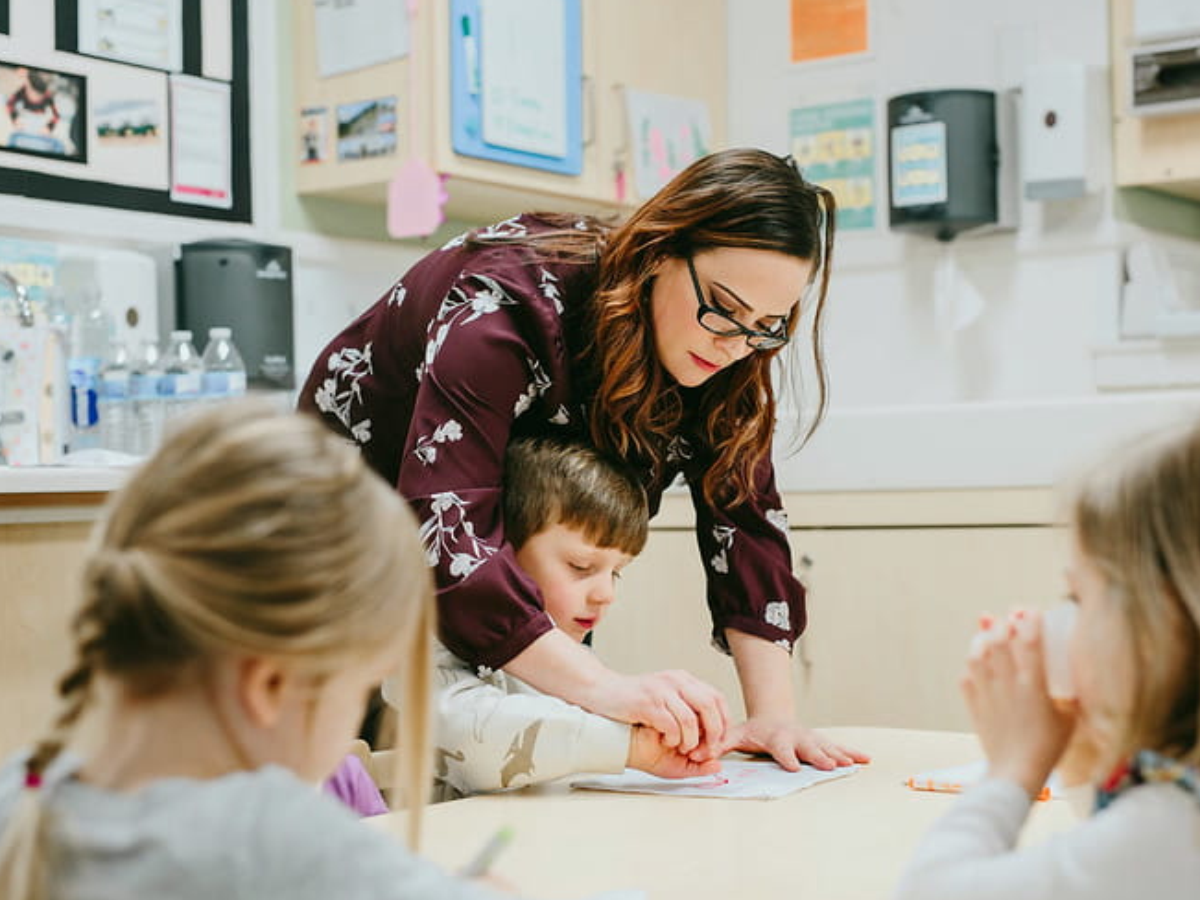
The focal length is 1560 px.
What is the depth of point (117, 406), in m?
2.537
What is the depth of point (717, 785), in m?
1.279
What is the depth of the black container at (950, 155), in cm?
328.3
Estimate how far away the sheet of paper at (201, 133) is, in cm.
286.5
